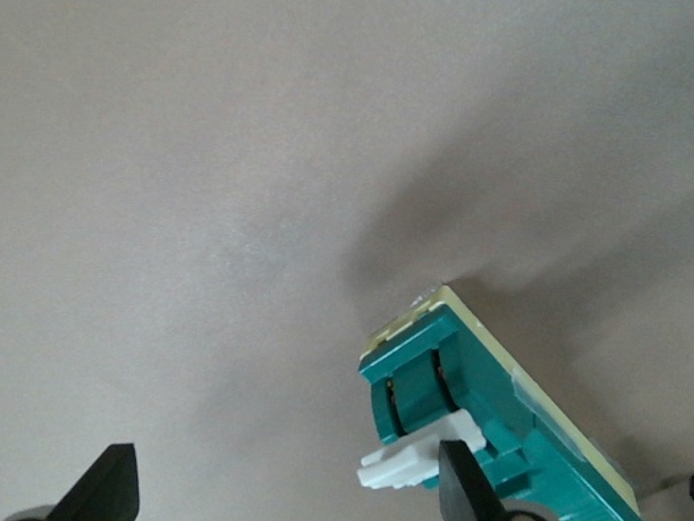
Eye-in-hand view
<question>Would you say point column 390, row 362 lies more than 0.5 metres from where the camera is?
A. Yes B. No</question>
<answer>B</answer>
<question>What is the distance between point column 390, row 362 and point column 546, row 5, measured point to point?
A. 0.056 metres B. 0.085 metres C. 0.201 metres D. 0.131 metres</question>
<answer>D</answer>
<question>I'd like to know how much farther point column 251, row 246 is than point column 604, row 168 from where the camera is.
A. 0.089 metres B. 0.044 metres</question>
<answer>B</answer>
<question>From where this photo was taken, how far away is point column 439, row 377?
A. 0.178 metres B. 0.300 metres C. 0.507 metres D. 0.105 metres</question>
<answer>A</answer>
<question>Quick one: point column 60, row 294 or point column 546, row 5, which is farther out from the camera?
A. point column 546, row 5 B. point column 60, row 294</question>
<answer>B</answer>
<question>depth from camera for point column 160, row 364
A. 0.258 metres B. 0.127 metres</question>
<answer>A</answer>
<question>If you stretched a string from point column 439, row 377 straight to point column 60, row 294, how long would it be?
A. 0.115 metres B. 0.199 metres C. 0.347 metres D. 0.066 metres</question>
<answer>B</answer>
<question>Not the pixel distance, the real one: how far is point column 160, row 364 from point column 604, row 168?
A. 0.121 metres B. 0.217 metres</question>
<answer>B</answer>
